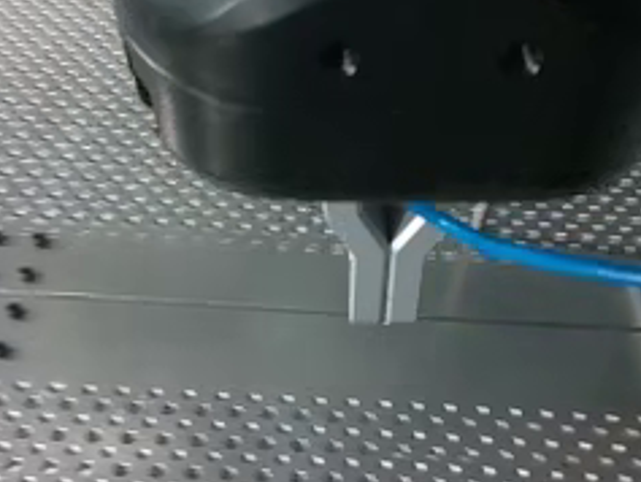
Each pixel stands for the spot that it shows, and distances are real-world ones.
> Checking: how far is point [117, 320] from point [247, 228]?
About 11.5 cm
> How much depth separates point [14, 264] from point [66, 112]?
About 10.5 cm
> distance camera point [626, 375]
About 52.6 cm
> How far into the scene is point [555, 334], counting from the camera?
About 54.3 cm
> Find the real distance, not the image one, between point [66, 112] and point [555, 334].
About 41.2 cm
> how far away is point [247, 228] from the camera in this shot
About 59.0 cm
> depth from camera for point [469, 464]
About 47.8 cm
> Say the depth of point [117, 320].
About 53.0 cm
